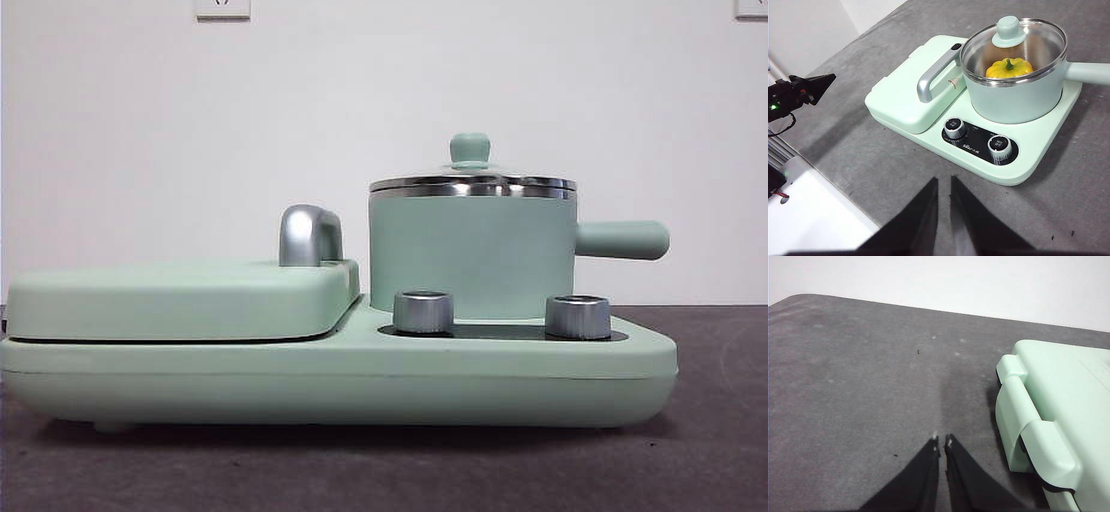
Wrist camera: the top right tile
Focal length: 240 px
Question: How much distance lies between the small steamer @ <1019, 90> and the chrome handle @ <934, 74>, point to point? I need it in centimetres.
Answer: They're about 15.2 centimetres apart.

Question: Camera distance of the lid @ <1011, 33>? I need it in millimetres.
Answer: I'd say 341 millimetres.

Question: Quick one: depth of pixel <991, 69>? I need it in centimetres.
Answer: 41.0 centimetres.

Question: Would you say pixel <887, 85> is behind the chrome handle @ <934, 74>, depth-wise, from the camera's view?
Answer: Yes.

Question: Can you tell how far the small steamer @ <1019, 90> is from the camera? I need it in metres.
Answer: Around 0.334 metres.

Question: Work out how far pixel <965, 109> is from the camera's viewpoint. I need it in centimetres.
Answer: It's 43.7 centimetres away.

